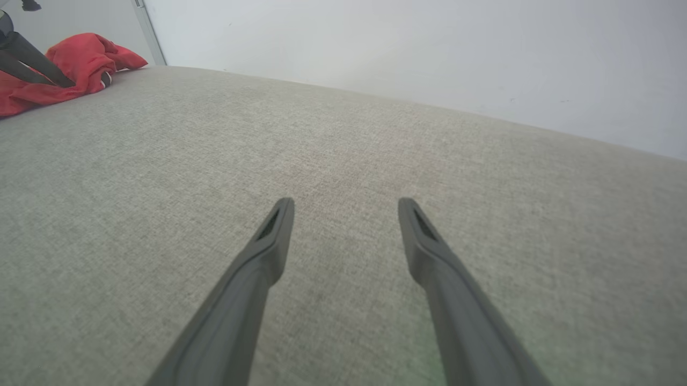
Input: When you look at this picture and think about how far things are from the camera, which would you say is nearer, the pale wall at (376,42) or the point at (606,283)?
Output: point at (606,283)
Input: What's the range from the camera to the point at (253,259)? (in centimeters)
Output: 7.9
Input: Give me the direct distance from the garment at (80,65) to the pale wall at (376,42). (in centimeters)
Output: 43.0
